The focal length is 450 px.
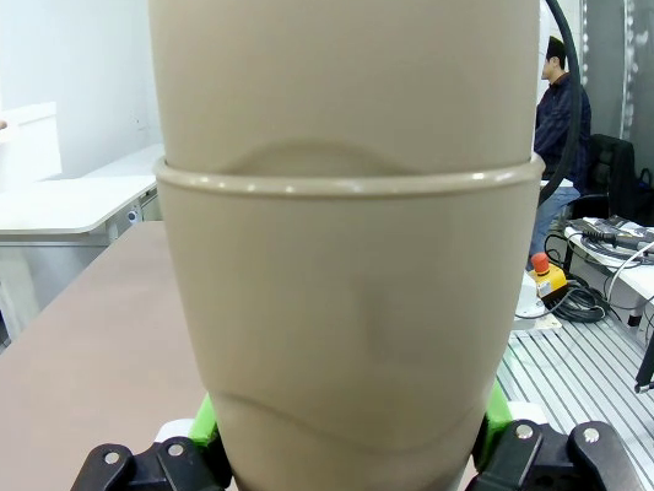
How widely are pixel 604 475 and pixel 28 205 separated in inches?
58.72

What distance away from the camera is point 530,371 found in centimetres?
70.6

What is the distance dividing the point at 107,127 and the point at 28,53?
923mm

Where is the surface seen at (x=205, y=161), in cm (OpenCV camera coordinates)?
(-1.8, -1.3, 6.5)

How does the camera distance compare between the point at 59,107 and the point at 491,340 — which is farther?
the point at 59,107

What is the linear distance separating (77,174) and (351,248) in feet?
8.399

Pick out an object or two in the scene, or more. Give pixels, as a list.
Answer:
- basket (17, 152)

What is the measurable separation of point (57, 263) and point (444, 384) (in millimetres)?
2295

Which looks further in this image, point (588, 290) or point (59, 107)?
point (59, 107)

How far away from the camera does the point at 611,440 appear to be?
80 millimetres

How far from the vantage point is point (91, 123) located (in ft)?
7.554

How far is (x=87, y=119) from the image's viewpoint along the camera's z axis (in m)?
2.252

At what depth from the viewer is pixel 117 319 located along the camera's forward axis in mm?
585

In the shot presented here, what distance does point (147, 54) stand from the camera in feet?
10.113

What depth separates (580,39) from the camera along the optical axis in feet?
11.313

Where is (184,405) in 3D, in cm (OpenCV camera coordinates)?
(-14.8, 16.9, 43.0)

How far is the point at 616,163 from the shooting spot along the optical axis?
2.405 m

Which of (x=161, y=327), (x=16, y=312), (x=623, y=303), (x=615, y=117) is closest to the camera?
(x=161, y=327)
